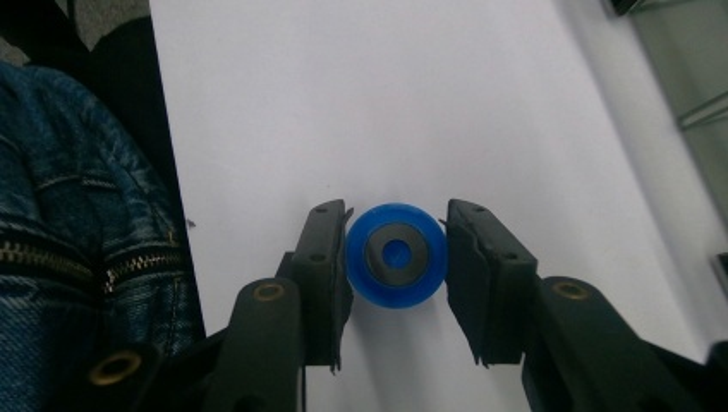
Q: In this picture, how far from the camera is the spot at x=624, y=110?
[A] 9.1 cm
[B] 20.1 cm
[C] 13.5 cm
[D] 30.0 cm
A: [C] 13.5 cm
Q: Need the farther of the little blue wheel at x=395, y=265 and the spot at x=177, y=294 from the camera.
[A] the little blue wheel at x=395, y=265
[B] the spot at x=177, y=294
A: [B] the spot at x=177, y=294
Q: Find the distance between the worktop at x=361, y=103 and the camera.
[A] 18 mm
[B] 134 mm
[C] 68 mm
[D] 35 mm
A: [B] 134 mm
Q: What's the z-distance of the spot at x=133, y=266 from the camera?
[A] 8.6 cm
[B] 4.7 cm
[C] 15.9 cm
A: [C] 15.9 cm
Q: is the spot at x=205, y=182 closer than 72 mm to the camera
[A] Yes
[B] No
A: [B] No
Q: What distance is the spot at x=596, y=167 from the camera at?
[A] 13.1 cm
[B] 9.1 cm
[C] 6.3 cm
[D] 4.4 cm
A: [A] 13.1 cm
